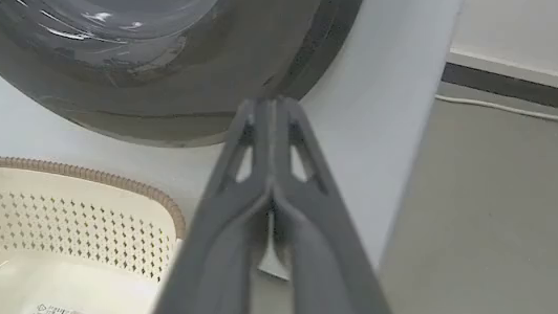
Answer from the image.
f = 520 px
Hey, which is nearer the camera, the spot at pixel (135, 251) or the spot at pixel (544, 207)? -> The spot at pixel (135, 251)
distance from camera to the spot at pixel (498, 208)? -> About 785 mm
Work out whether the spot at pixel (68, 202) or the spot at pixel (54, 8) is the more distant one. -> The spot at pixel (68, 202)
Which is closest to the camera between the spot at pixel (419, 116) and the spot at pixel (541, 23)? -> The spot at pixel (419, 116)
